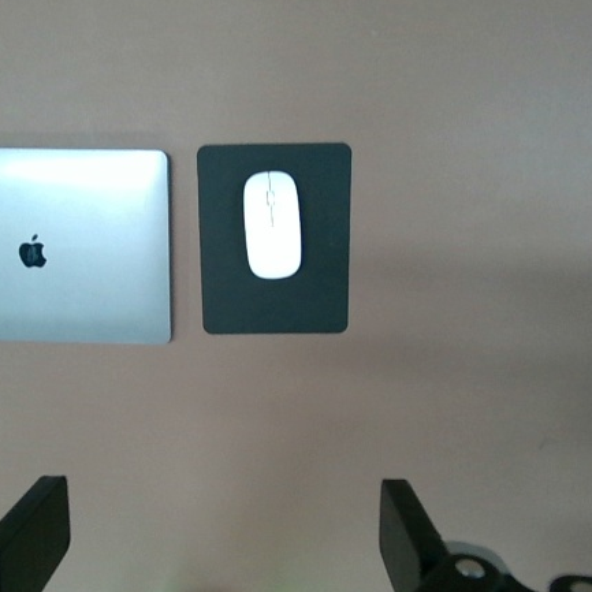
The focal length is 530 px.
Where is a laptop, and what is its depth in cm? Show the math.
Position in the image: (23, 244)
Edge pixels: (25, 339), (28, 149)
Apparent size = √((28 - 25)² + (339 - 149)²) = 190 px
Actual size ≈ 20.9 cm
Depth = focal length · actual size / apparent size = 530 · 20.9 / 190 = 58.3 cm
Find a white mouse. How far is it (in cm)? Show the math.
Position in the image: (272, 224)
Edge pixels: (268, 171), (276, 277)
Apparent size = √((276 - 268)² + (277 - 171)²) = 106 px
Actual size ≈ 11.1 cm
Depth = focal length · actual size / apparent size = 530 · 11.1 / 106 = 55.5 cm
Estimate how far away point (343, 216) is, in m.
0.575
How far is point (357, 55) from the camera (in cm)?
53.9
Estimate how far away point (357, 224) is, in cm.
57.8
